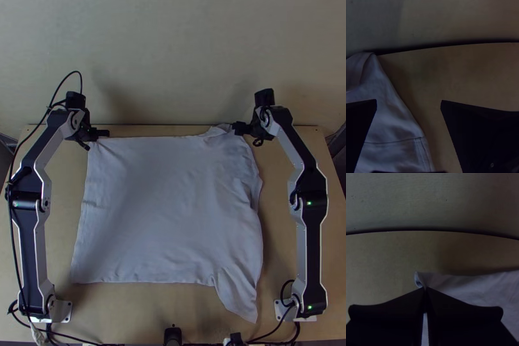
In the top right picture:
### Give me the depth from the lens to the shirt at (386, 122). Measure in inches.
5.4 in.

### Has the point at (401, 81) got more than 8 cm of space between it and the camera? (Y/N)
Y.

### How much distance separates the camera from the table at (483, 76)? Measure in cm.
16.7 cm.

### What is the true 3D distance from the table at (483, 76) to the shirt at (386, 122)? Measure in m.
0.146 m.

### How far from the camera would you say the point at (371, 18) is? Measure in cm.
10.6 cm.

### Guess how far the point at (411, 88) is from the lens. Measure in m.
0.153 m.

